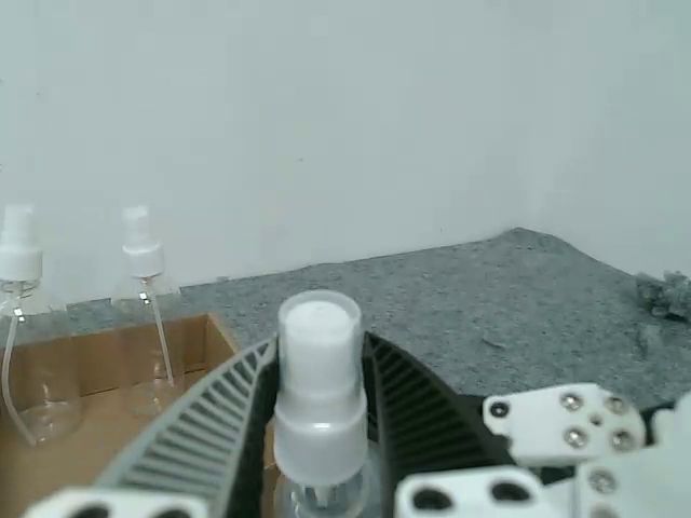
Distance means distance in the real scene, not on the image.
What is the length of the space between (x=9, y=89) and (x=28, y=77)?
0.055ft

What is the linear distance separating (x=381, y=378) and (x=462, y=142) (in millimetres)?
535

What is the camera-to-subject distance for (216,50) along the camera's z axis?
1.385ft

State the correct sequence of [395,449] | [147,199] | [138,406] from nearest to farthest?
[395,449] < [138,406] < [147,199]

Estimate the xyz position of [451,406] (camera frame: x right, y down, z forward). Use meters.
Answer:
(0.021, 0.028, 0.095)

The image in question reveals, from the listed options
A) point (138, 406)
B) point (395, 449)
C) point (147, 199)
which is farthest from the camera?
point (147, 199)

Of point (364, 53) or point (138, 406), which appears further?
point (364, 53)

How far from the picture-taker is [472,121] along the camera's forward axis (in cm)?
59.0

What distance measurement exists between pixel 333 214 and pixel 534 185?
0.317 metres

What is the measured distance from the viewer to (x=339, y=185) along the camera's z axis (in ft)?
1.787

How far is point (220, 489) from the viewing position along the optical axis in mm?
78

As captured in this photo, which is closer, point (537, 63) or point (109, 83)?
point (109, 83)

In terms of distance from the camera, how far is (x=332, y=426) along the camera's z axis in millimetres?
122

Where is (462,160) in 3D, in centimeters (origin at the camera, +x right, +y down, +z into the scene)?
(14.8, -12.9, 61.0)

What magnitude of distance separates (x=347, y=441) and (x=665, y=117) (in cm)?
57.3

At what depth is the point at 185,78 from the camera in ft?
1.381

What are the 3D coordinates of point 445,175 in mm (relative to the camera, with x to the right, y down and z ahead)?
(126, -109, 608)

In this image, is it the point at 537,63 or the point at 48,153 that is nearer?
the point at 48,153

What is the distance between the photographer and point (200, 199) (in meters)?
0.478

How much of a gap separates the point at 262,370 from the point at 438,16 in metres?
0.499

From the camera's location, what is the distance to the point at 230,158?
0.473 metres

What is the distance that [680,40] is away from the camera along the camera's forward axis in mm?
522

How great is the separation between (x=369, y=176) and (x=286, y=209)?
0.105m
